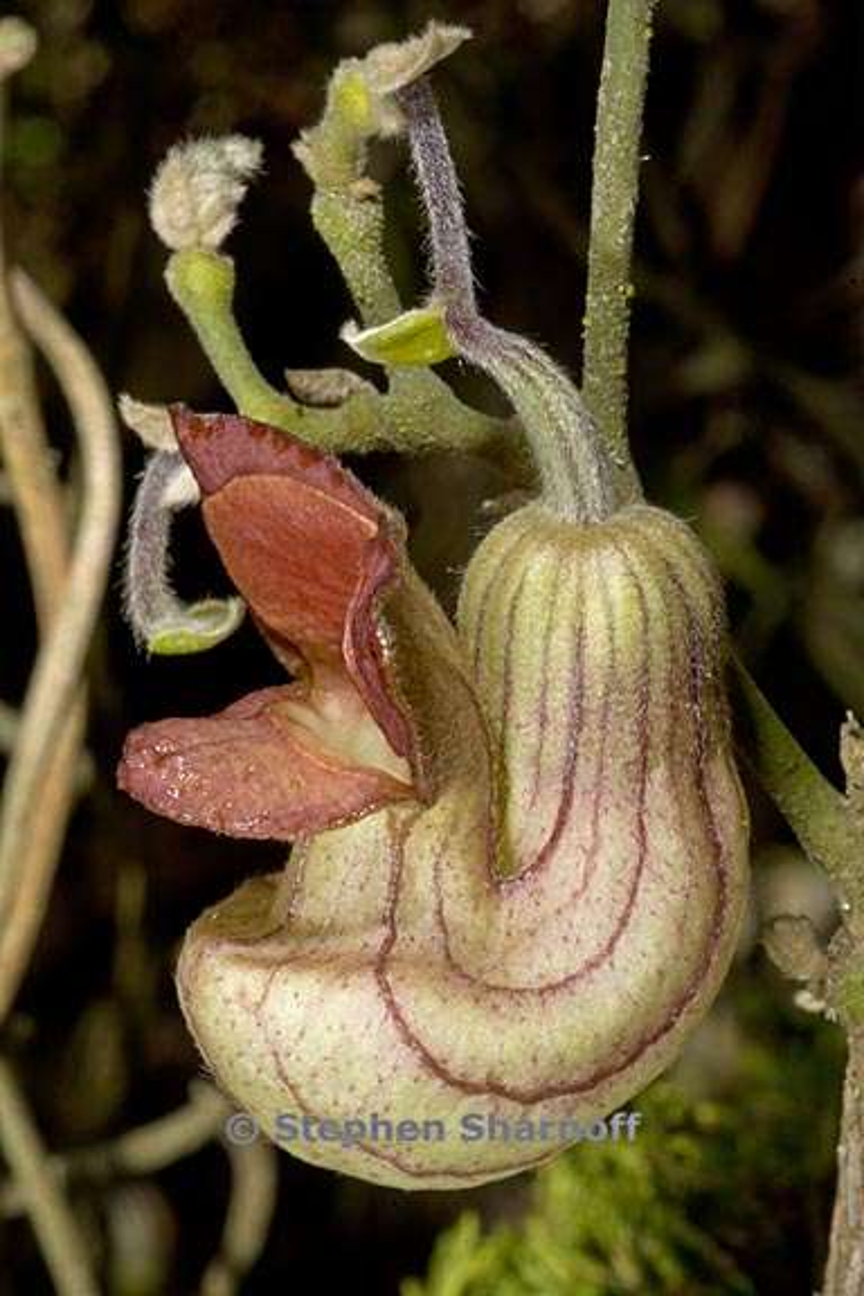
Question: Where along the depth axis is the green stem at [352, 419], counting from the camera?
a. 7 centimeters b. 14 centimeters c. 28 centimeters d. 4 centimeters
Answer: b.

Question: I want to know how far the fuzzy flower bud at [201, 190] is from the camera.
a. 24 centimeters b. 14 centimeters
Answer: b.

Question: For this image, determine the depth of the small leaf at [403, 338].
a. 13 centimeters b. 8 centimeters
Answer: a.

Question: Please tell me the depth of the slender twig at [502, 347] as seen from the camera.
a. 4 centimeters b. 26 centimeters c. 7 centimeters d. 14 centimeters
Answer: d.

